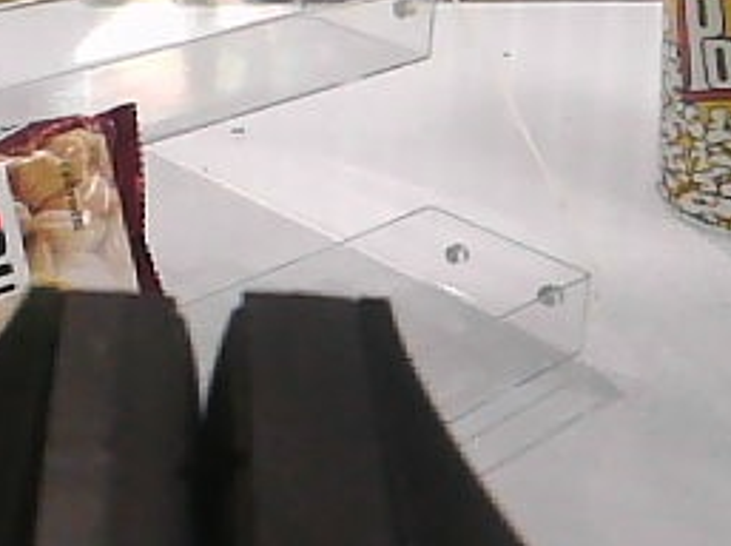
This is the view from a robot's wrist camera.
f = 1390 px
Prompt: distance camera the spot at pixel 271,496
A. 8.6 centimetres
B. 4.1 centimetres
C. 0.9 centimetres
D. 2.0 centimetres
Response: A.

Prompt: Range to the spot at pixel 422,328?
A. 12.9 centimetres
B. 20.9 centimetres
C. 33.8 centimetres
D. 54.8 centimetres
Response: D.

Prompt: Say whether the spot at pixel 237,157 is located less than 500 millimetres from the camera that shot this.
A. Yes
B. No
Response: B.

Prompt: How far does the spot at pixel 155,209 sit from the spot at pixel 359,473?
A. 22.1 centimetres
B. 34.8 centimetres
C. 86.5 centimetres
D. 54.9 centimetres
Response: D.

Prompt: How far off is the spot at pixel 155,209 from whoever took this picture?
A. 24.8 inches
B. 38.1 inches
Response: A.

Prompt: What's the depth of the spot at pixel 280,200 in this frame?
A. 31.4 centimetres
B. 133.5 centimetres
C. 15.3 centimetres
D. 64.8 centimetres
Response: D.

